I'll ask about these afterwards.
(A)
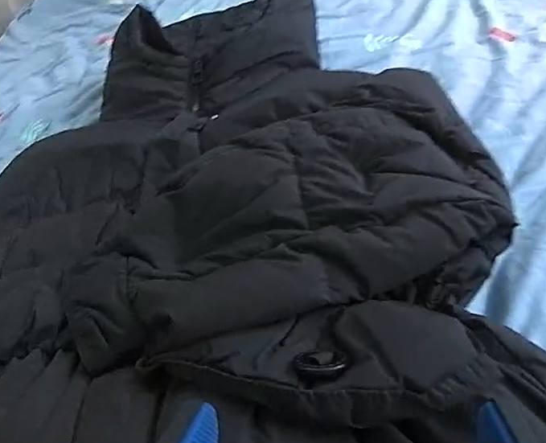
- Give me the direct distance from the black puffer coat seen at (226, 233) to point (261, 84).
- About 273 mm
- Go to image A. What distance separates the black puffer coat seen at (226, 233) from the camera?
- About 319 mm
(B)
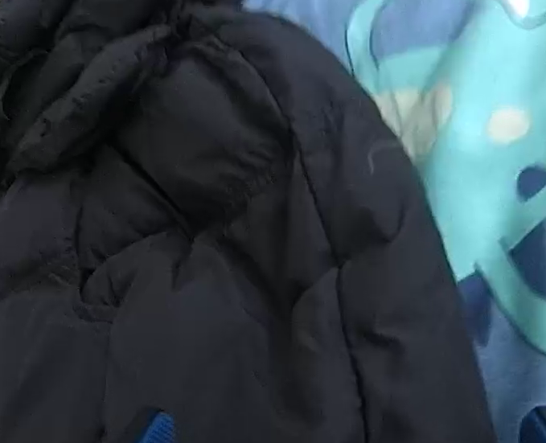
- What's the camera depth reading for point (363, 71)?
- About 198 mm
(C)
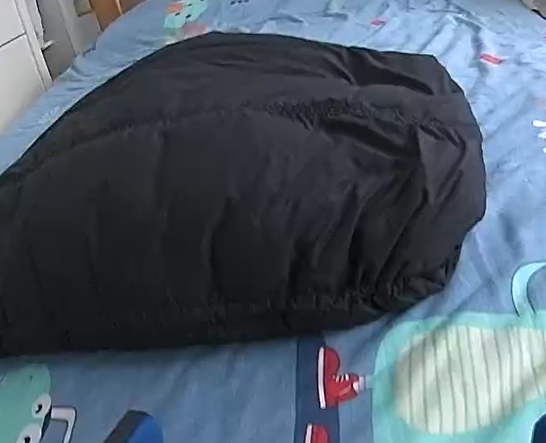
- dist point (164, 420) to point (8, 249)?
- About 200 mm
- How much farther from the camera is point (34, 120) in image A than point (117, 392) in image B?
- 577 mm
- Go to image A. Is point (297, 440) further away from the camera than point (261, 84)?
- Nope
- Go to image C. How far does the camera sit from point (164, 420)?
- About 330 mm
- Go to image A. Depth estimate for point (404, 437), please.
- About 226 mm
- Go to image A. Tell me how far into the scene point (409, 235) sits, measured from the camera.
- About 285 mm
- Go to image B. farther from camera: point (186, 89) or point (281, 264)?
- Point (186, 89)
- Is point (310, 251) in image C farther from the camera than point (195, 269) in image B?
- Yep
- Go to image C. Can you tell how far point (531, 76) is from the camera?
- About 670 mm
